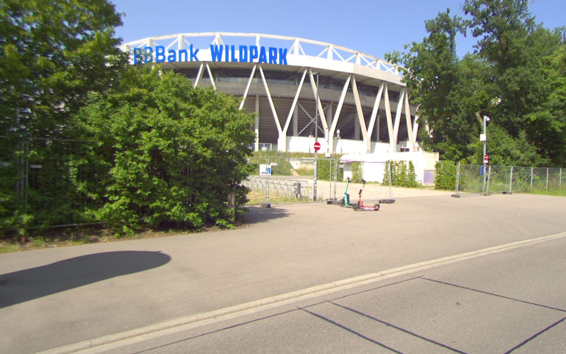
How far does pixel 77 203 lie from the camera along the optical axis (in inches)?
353

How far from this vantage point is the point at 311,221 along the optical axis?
11.7 metres

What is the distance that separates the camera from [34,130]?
8.59m

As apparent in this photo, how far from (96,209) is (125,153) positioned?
1.49 m

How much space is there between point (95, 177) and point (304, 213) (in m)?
6.92

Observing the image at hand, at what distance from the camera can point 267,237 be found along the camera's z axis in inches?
355

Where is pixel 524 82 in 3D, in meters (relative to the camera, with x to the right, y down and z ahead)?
(20.82, -7.84, 31.89)

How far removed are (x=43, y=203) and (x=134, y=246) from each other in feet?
9.40

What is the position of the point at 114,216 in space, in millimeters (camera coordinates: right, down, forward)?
(-3740, 836, 9001)

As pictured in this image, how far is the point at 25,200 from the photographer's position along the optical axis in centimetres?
822

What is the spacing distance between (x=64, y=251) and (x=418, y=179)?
32623 millimetres

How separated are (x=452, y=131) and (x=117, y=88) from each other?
47235 mm

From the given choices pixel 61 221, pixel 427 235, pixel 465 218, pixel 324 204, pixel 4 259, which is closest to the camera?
pixel 4 259

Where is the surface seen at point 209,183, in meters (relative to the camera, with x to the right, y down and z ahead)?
(-1.90, 0.17, 10.35)

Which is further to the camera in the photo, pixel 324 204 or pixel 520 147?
pixel 520 147

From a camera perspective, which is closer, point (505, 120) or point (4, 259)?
point (4, 259)

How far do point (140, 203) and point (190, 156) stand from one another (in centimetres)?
153

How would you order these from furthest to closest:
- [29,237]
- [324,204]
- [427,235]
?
[324,204], [427,235], [29,237]

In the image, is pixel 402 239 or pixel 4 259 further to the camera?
pixel 402 239

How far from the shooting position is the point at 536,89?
105 ft

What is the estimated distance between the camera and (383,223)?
38.0ft

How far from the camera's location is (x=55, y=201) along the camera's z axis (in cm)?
872

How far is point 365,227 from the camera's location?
1065 centimetres
